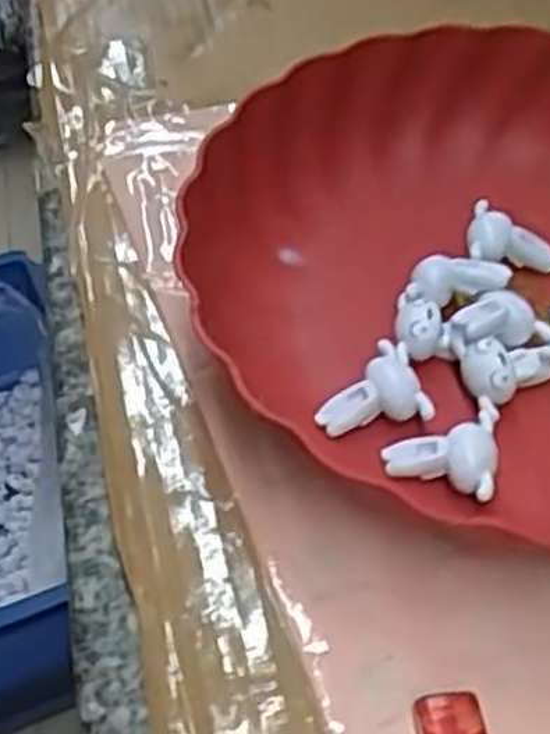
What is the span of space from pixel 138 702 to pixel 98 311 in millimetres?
159

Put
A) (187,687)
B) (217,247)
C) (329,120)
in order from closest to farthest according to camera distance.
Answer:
(187,687)
(217,247)
(329,120)

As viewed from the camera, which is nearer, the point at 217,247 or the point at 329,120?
the point at 217,247

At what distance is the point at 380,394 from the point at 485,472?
0.05 metres

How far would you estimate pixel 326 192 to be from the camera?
0.44 m

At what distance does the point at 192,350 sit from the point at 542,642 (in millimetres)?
161

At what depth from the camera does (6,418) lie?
1.25m

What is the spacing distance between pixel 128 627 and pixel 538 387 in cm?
16.8

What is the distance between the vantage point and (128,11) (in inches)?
21.77

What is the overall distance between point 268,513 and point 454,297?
0.369ft

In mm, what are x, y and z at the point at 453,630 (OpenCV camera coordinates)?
(55, 81, 315)

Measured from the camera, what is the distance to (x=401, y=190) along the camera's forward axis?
0.46 meters

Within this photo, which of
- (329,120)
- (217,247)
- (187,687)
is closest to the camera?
(187,687)

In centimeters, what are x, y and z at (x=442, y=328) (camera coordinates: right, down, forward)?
(6.1, -1.4, 37.5)

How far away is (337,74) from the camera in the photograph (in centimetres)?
43.9

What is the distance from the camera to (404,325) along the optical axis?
1.215 feet

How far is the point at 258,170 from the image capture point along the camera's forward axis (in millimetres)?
414

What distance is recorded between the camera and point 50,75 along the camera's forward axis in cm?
51.4

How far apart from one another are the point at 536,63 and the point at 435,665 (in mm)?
278

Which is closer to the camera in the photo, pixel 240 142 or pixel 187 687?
pixel 187 687

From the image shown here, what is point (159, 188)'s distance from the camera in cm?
44.9

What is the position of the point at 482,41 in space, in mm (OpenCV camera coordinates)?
(91, -143, 453)
